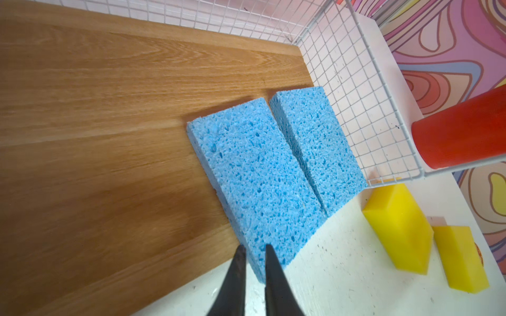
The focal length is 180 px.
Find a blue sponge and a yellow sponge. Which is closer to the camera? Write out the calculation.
Blue sponge: pixel (304, 115), depth ≈ 18.0 cm
Yellow sponge: pixel (394, 215), depth ≈ 20.8 cm
Depths: 18.0 < 20.8
Answer: blue sponge
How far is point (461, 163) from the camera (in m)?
0.344
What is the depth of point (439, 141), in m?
0.342
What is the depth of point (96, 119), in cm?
11.0
